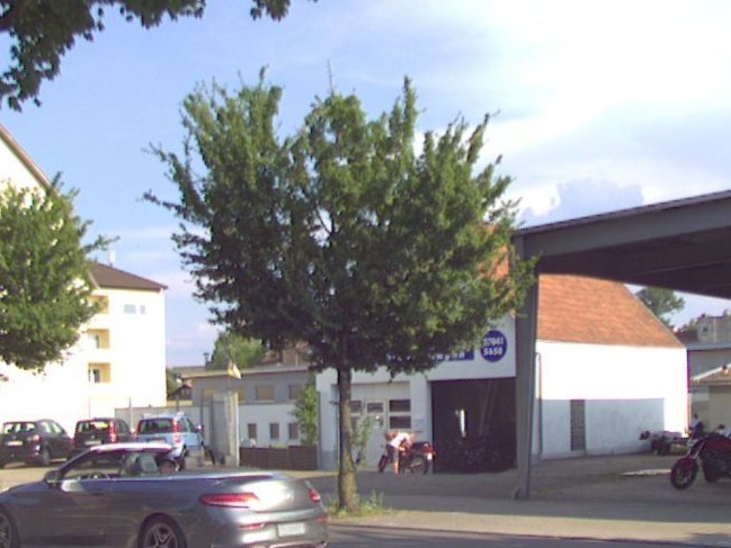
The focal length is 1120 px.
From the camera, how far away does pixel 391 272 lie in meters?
18.7

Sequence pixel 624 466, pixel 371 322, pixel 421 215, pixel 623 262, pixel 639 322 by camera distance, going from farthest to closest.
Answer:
pixel 639 322
pixel 624 466
pixel 623 262
pixel 371 322
pixel 421 215

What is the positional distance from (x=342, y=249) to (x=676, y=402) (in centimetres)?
2475

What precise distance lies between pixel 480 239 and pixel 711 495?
6513 millimetres

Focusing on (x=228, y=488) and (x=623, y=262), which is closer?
(x=228, y=488)

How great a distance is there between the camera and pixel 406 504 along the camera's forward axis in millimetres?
20700

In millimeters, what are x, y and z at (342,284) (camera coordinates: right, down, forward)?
(-384, 178, 18569)

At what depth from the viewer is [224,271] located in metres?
20.1

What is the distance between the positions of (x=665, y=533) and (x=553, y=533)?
1.49 m

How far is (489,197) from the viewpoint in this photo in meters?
19.6

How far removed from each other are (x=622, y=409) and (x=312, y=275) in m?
19.3

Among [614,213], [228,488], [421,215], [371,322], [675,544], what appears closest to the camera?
[228,488]

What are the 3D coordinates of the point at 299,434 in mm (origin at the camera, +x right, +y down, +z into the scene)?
(-3787, 8868, 62924)

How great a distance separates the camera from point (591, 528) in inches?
632

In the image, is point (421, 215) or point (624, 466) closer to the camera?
point (421, 215)

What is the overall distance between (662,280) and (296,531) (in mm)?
17584

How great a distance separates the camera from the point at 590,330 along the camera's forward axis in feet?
120

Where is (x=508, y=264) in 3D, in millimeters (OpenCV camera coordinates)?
(2559, -127, 20691)

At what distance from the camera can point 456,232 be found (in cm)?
1739

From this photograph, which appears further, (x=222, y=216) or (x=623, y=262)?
(x=623, y=262)

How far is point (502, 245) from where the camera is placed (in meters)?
18.6

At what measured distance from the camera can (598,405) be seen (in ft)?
115

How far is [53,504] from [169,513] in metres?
1.87
